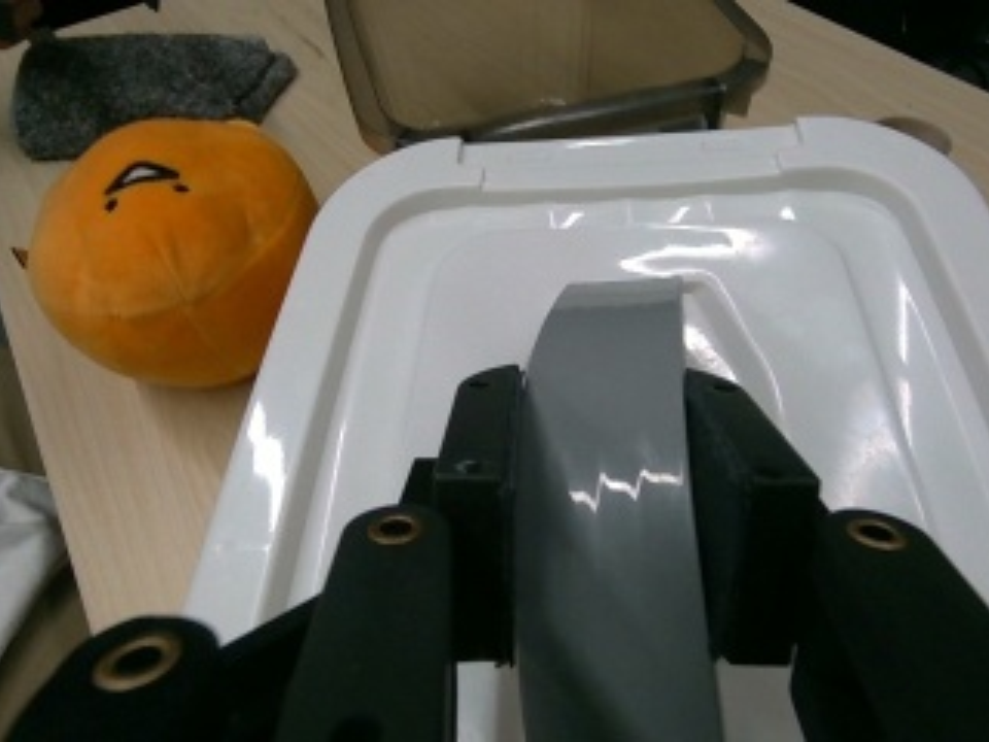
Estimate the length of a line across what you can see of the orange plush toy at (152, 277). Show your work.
Real span ≈ 11.8 cm
Endpoints: (119, 368), (211, 123)
Span in pixels = √((211 − 119)² + (368 − 123)²) = 262 px
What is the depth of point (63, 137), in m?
0.45
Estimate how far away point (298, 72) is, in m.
0.52
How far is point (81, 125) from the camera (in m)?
0.45
